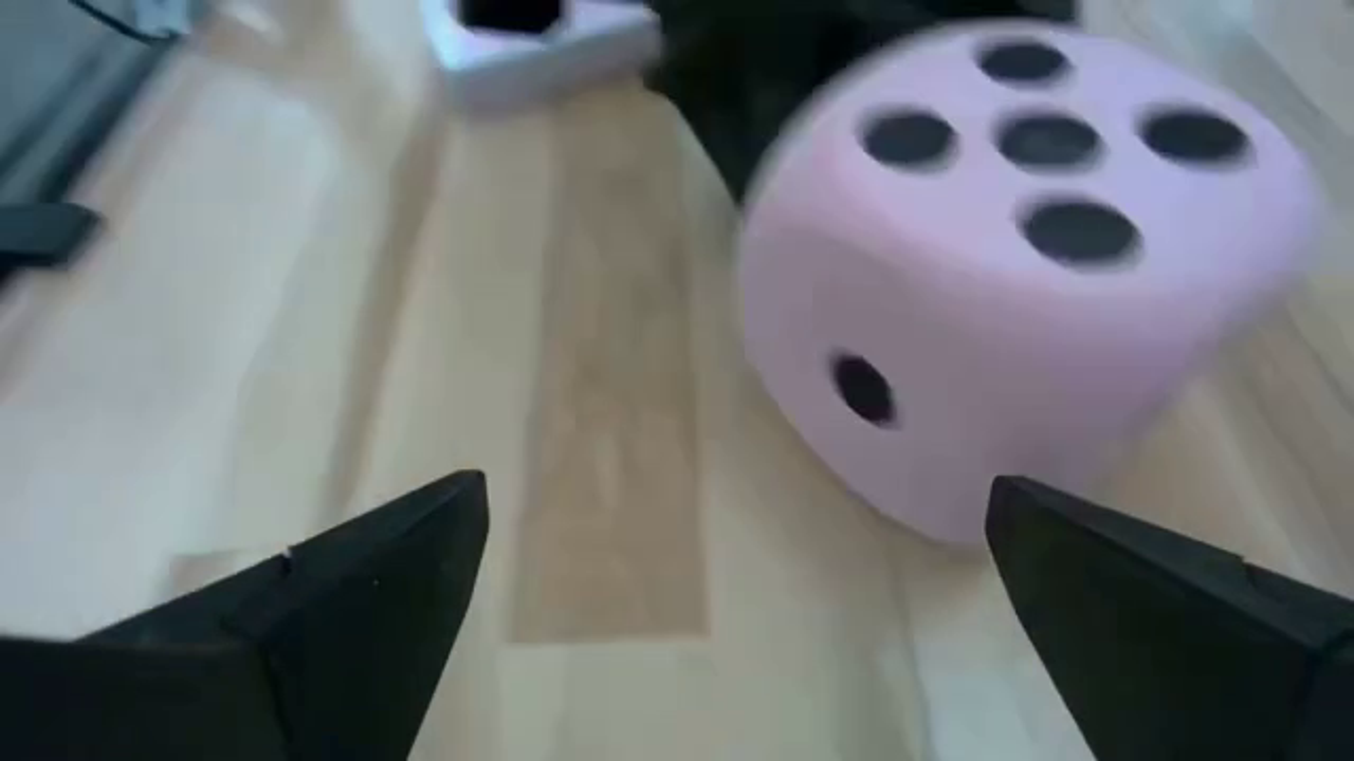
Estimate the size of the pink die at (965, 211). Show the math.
Real span ≈ 7.8 cm
Edges: (836, 83), (1162, 405)
Span in pixels = sqrt((1162 - 836)^2 + (405 - 83)^2) = 458 px
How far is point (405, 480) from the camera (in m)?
0.180
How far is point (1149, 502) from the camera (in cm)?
16.1
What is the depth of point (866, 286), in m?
0.113
